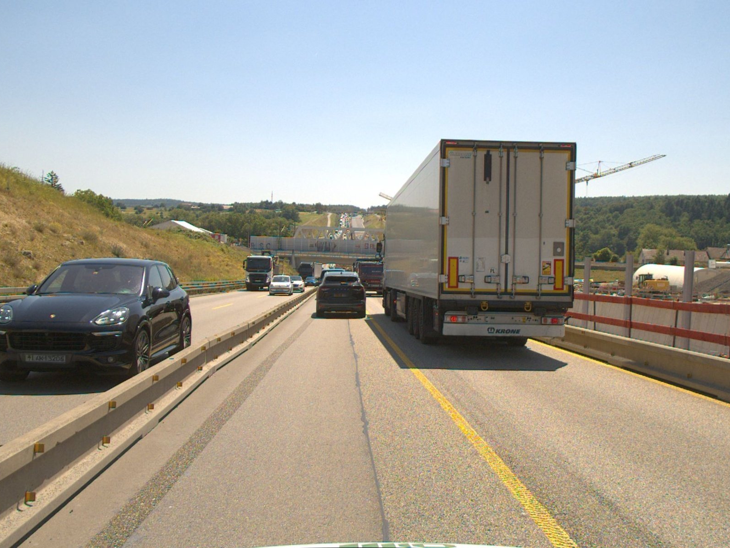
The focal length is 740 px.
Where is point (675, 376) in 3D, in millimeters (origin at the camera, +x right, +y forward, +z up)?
(4705, 11221, -1473)

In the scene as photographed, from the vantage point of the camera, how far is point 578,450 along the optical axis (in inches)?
261

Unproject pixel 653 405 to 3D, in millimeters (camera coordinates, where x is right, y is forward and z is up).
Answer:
(3513, 9021, -1528)

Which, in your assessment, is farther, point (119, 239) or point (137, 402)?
point (119, 239)

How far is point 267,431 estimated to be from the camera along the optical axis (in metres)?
7.10

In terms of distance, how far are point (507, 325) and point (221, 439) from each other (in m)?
7.83

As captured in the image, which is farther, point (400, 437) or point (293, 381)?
point (293, 381)

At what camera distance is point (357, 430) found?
723 centimetres

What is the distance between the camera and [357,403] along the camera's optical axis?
879 cm

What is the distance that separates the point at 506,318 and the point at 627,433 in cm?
649

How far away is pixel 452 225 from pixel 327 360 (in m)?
3.27

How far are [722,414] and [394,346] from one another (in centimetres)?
808

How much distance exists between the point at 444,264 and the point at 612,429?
6312 millimetres

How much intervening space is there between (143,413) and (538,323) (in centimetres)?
864

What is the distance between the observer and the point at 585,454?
6542 mm

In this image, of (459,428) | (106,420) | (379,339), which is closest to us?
(106,420)

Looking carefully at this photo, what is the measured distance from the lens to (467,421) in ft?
25.5

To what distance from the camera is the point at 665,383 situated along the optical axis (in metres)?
10.9

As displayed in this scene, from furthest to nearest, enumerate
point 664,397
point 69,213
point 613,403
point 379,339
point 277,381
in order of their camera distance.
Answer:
1. point 69,213
2. point 379,339
3. point 277,381
4. point 664,397
5. point 613,403

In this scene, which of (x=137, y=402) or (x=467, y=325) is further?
(x=467, y=325)

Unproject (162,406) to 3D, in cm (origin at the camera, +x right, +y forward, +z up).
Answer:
(-207, 752, -129)

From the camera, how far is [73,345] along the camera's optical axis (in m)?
10.00

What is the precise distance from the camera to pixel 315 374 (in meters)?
11.3
